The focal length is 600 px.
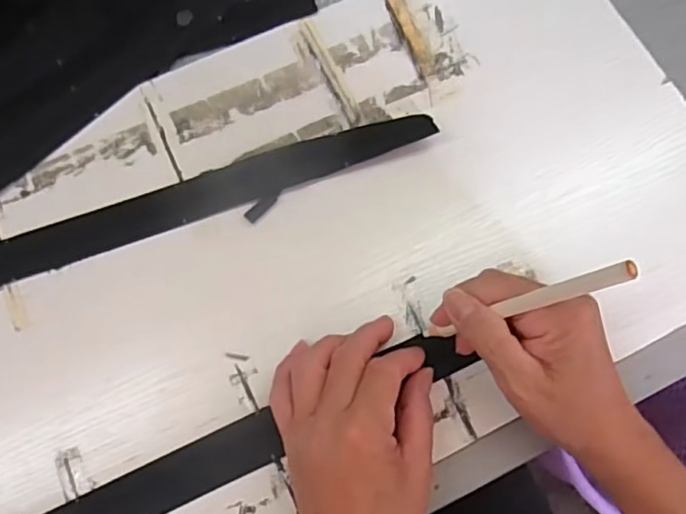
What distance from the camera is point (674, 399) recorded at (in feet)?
2.92

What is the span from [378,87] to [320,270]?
14.1cm

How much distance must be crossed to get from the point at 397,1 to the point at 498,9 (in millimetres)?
74

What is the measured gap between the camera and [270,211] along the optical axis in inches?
15.55

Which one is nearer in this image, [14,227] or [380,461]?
[380,461]

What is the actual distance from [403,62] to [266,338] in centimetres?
22.0

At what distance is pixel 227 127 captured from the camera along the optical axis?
417 millimetres

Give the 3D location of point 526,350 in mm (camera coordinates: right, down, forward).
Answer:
(98, 50, 319)

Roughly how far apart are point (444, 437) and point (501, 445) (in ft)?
0.12

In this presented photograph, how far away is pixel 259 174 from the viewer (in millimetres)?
404

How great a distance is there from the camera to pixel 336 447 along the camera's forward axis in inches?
11.65

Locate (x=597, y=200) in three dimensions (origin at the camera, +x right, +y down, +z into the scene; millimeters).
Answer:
(173, -38, 407)

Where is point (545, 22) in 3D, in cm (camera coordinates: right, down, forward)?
(14.8, -17.2, 43.9)

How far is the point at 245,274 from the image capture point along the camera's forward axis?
38.6 centimetres

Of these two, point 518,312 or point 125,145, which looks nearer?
point 518,312

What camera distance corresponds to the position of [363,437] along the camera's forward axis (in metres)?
0.30

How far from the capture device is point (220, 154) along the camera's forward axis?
410 millimetres

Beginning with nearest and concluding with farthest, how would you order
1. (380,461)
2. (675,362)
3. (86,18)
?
(380,461) → (675,362) → (86,18)

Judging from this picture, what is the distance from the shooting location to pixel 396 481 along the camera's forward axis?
0.30 meters

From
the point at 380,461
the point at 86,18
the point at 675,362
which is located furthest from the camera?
the point at 86,18

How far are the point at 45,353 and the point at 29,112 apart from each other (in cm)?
16.5

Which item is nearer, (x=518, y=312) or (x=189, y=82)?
(x=518, y=312)

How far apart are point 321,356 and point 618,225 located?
21.9cm
